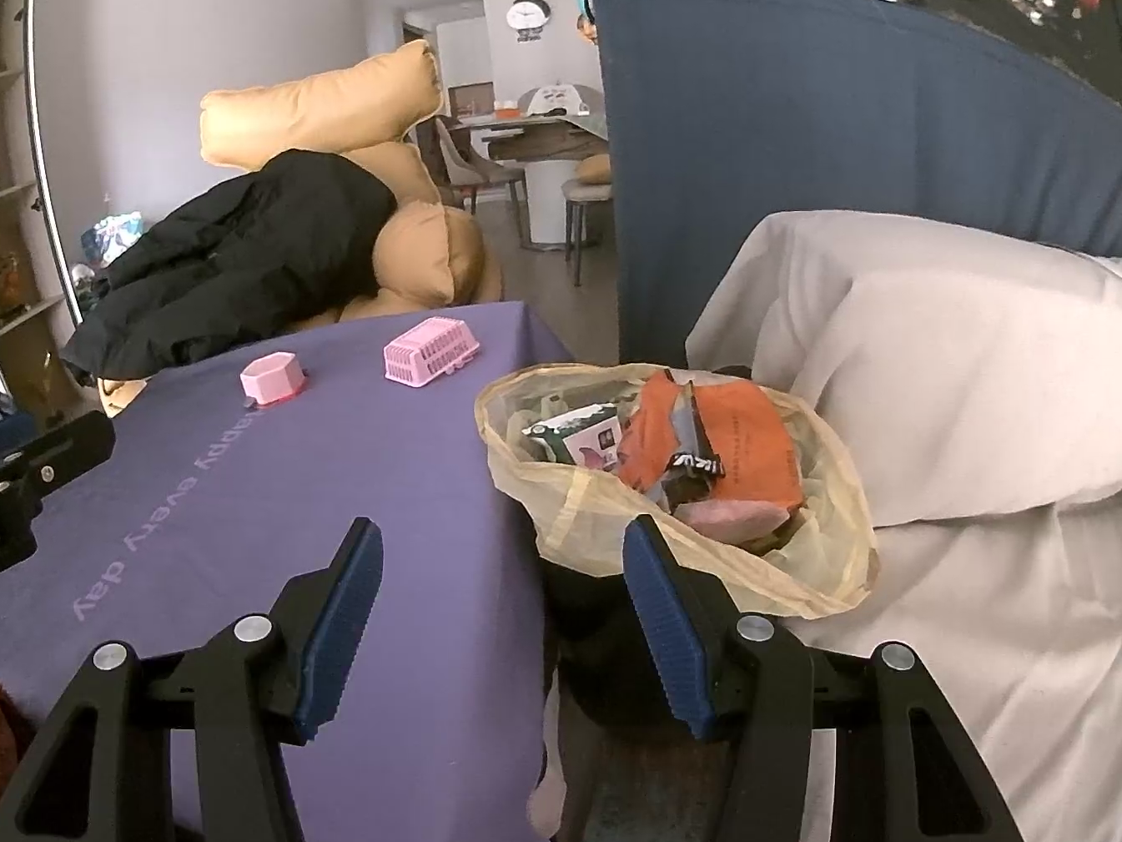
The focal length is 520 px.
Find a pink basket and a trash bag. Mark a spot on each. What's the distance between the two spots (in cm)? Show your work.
Pink basket: pixel (434, 348), depth: about 46.4 cm
Trash bag: pixel (818, 570), depth: about 23.4 cm
Offset across the image: about 27.4 cm
Depth offset = 46.4 - 23.4 = 23.0 cm
Straight-line distance = sqrt(offset across the image^2 + depth offset^2) = sqrt(27.4^2 + 23.0^2) = 35.8 cm
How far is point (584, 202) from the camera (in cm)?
219.8
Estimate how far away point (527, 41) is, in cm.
358.3
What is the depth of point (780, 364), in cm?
37.1
